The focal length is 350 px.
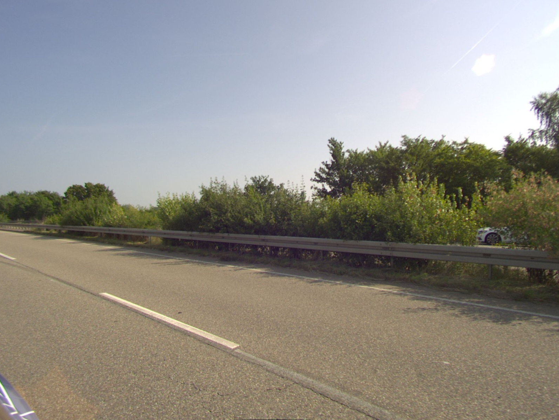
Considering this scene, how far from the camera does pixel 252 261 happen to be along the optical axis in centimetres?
1005

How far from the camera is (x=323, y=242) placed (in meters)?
8.97

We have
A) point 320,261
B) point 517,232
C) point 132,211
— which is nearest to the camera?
point 517,232

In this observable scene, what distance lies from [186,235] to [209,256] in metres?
2.40

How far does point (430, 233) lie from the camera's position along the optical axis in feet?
24.4

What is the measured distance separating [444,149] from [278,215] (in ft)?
65.0

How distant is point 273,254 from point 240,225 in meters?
1.44

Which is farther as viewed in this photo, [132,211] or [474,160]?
[474,160]

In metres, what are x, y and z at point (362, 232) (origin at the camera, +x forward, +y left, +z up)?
(8.37, -1.98, -0.53)

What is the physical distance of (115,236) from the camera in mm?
19134

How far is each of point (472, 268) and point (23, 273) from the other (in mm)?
11034

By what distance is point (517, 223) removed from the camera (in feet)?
21.7

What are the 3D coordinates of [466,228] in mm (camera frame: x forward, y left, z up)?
(7279, -3867, -368)

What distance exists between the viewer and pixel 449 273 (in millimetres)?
7418

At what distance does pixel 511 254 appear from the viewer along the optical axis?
622 cm

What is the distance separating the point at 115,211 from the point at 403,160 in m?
20.0

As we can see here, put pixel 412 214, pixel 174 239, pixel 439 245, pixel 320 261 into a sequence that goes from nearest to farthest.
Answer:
pixel 439 245, pixel 412 214, pixel 320 261, pixel 174 239

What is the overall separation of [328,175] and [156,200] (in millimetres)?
23435

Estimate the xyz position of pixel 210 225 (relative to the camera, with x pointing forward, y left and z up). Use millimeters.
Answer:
(11650, 2332, -502)

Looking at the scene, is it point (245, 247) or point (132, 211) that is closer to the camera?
point (245, 247)

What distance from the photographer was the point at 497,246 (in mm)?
7569

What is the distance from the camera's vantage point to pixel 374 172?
3428 centimetres

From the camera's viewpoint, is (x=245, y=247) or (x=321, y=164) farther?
(x=321, y=164)
